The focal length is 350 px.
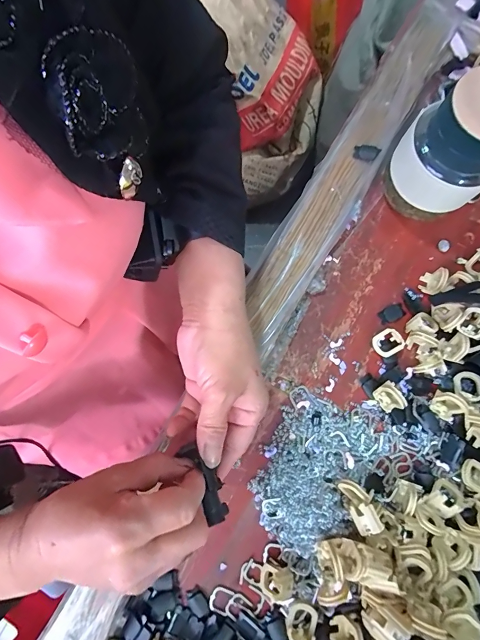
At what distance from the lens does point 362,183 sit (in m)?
0.32

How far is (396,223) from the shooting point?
33.8cm

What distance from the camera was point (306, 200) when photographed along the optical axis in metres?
0.33

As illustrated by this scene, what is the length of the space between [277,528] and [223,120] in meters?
0.32

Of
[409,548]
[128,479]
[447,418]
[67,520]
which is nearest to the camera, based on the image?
[67,520]

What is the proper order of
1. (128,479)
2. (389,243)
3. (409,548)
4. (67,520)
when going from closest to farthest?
(67,520) → (128,479) → (409,548) → (389,243)

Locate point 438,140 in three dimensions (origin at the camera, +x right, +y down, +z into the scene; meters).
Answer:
(0.145, -0.132, 0.259)

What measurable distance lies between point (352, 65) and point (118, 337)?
0.69 metres

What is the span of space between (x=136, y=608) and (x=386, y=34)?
78.4cm

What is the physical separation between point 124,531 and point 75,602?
0.15 metres

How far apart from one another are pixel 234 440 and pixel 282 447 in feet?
0.22

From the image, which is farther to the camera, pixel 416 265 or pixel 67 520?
pixel 416 265

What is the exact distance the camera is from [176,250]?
0.869ft

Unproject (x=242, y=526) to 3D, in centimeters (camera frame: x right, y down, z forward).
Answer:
(0.2, 17.2, 29.4)

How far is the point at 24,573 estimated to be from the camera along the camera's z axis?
0.662 feet

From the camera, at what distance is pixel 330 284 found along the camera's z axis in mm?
328

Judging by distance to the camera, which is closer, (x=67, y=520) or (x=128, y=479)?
(x=67, y=520)

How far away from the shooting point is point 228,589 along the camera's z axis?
0.29 m

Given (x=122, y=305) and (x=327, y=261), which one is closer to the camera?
(x=122, y=305)

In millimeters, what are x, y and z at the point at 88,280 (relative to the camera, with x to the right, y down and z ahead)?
(-77, -20, 179)

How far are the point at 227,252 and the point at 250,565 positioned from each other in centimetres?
25.1

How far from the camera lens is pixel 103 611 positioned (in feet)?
0.89

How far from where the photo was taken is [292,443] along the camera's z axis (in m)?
0.30
